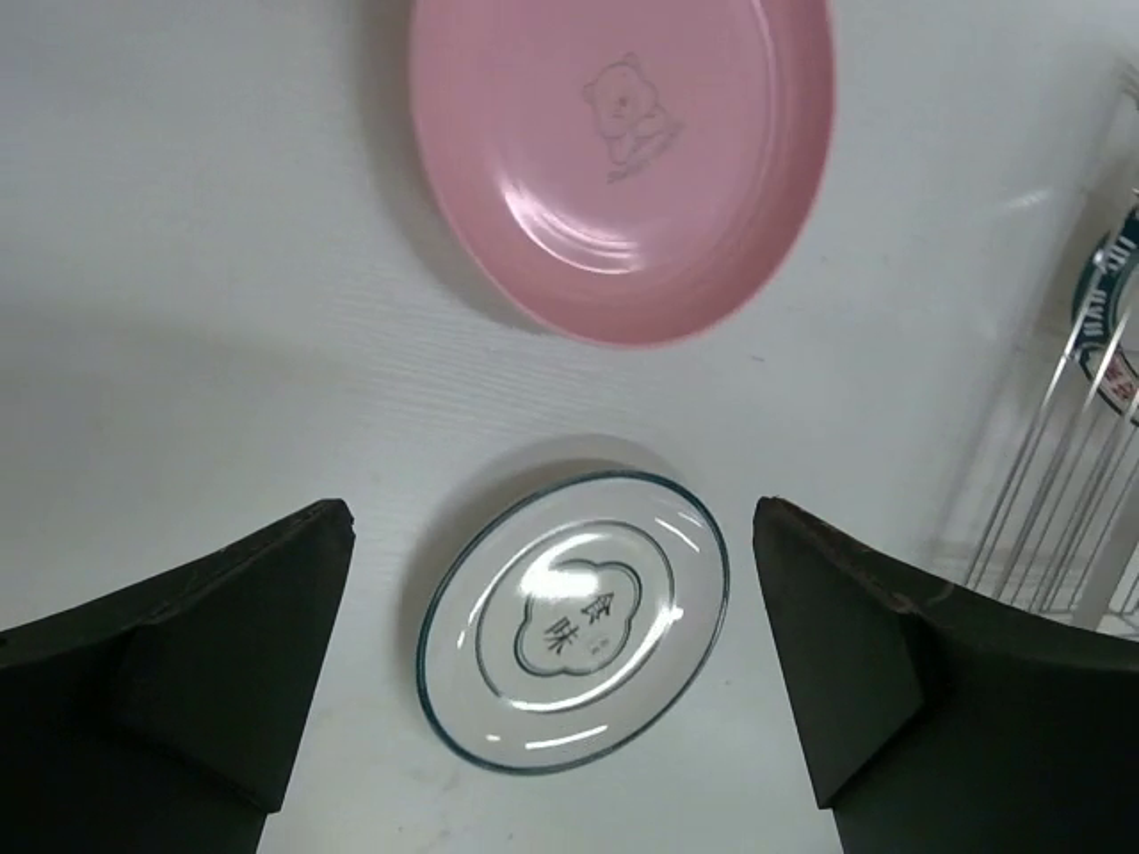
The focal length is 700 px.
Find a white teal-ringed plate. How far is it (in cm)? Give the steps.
Pixel: (572, 623)
Edge pixels: (449, 746), (697, 498)
Size in pixels = √((697 - 449)² + (746 - 498)²) = 351 px
Real size ≈ 18.0 cm
Distance from the camera = focal length × real size / size in pixels = 700 × 18.0 / 351 = 35.9 cm
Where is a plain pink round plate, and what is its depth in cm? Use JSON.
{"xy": [623, 150], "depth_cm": 30.4}
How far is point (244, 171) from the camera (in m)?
0.245
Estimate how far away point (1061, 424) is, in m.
0.527
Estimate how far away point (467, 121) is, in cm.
27.2
